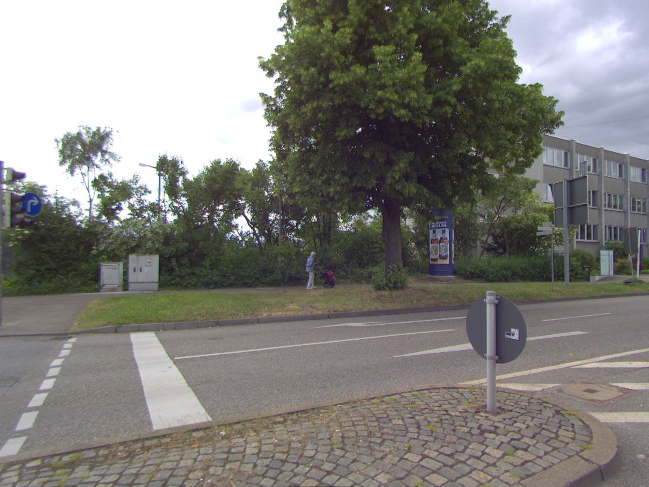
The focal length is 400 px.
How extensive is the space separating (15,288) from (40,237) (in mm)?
2247

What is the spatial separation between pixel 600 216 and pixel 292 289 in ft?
128

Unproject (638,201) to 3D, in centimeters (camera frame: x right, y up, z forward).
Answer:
(3554, 461, 4514)

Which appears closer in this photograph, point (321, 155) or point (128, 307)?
point (128, 307)

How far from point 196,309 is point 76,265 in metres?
9.02

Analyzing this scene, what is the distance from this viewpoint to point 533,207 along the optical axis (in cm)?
2348

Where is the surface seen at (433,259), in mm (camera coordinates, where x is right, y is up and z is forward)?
(6025, -881, 22058)

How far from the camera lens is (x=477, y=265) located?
74.3ft

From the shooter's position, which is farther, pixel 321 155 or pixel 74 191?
pixel 74 191

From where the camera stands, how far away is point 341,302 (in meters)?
11.5

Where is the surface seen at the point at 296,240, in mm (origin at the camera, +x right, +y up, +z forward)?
(-1542, 188, 22124)

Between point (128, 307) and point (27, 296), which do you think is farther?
point (27, 296)

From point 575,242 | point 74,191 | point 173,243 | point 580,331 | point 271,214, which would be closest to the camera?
point 580,331

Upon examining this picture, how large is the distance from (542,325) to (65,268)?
53.3ft

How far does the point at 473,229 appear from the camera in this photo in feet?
93.7

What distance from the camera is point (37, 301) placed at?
11.2m

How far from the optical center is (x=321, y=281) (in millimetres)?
16562

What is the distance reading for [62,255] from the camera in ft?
51.6

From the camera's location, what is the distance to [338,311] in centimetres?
1040

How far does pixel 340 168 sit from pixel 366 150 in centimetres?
116

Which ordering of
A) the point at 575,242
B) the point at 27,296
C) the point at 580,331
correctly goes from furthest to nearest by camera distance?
the point at 575,242, the point at 27,296, the point at 580,331

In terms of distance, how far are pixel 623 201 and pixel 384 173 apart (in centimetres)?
4238

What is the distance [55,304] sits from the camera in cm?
1059
